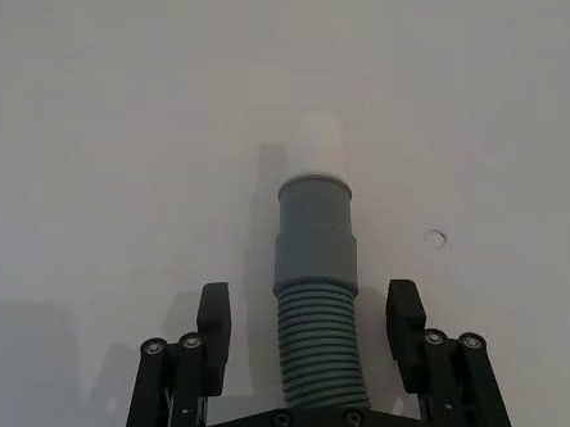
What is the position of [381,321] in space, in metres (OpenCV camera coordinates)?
(0.033, 0.037, 0.171)

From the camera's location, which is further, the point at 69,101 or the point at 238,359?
the point at 69,101

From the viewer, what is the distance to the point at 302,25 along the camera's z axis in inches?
9.67

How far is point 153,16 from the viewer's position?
10.37 inches

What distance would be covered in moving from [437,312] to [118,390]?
0.380 ft

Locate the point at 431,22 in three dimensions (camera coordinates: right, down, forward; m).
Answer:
(0.067, -0.087, 0.235)

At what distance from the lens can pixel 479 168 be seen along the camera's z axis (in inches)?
7.69

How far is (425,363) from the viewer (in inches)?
5.34

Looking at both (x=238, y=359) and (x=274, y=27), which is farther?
(x=274, y=27)

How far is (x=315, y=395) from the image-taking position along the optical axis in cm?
13.6

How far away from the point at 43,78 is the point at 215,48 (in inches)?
3.43

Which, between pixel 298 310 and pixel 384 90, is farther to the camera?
pixel 384 90

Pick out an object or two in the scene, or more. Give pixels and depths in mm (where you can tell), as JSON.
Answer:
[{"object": "pipe", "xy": [319, 360], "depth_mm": 140}, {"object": "table", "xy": [35, 192], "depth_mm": 221}, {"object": "smooth cuff", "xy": [315, 225]}]

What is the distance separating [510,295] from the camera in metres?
0.171

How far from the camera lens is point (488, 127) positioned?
204 millimetres

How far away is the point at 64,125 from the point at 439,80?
0.170 metres

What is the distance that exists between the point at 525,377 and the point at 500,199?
65mm

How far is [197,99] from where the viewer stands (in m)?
0.234
